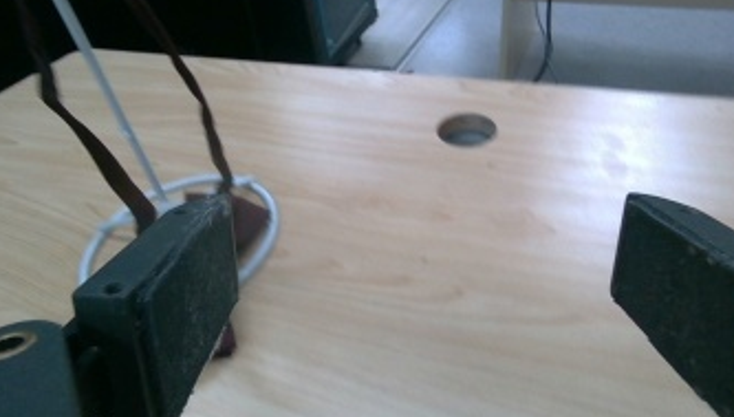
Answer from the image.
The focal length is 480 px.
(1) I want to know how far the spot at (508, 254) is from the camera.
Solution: roughly 292 mm
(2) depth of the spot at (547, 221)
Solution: roughly 306 mm
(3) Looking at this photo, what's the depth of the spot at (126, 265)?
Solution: roughly 74 mm
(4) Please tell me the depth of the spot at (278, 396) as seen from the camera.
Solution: roughly 245 mm
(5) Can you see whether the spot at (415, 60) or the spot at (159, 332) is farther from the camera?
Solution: the spot at (415, 60)
